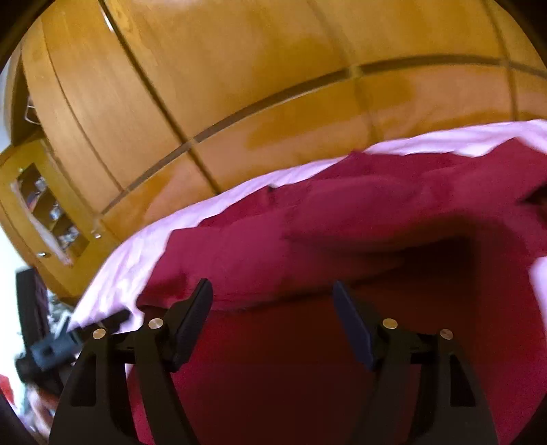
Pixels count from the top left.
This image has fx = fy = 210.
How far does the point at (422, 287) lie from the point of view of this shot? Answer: 116 mm
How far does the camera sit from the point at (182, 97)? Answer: 354 mm
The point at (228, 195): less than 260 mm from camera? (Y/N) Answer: N
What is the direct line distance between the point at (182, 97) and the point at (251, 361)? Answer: 472 mm
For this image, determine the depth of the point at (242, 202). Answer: 314 mm
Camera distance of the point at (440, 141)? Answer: 201 mm
